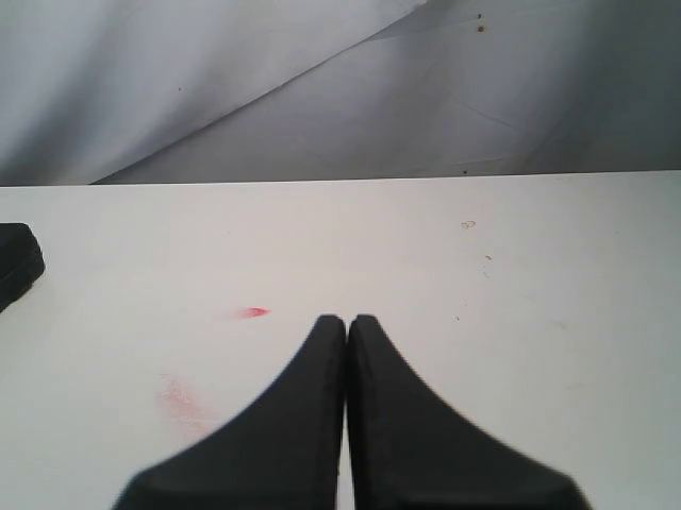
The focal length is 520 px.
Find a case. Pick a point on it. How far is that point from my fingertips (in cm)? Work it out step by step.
Where the fingertips would meet: at (346, 381), depth: about 12.0 cm
Case: at (16, 265), depth: about 47.7 cm
Forward = object depth - fingertip depth = 47.7 - 12.0 = 35.7 cm
Right of the fingertips: about -29.2 cm
Down from the fingertips: about -0.6 cm
Total distance = sqrt(forward^2 + right^2 + down^2) = sqrt(35.7^2 + (-29.2)^2 + (-0.6)^2) = 46.1 cm
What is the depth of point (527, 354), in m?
0.388
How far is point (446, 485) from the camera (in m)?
0.053
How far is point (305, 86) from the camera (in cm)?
94.9
